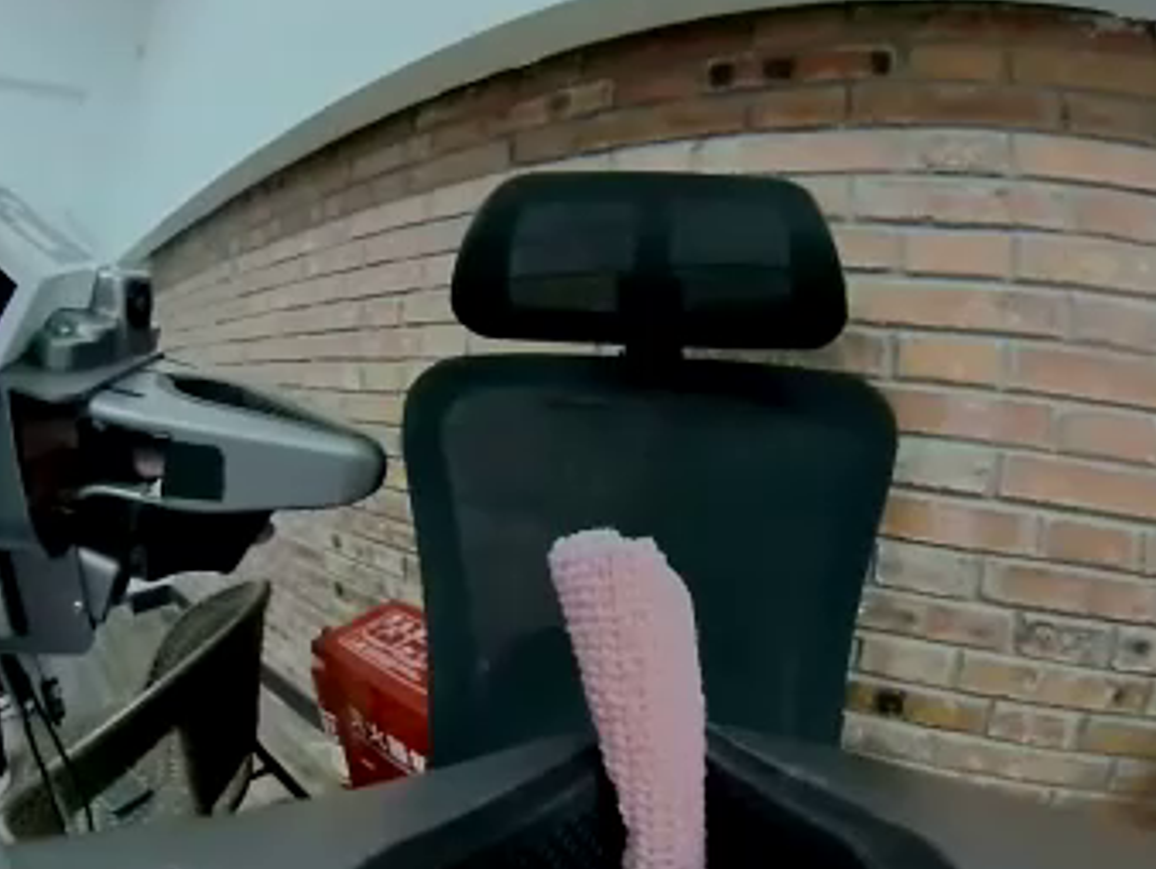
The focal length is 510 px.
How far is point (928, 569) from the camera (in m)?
0.549
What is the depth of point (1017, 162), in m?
0.447
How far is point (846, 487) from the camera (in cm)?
52.2
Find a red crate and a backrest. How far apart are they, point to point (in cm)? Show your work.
Red crate: pixel (367, 665), depth ≈ 74.8 cm
Backrest: pixel (757, 470), depth ≈ 54.7 cm
Offset in the image plane ≈ 66.5 cm
Depth offset = 74.8 - 54.7 = 20.1 cm
Total distance = sqrt(offset in the image plane^2 + depth offset^2) = sqrt(66.5^2 + 20.1^2) = 69.5 cm
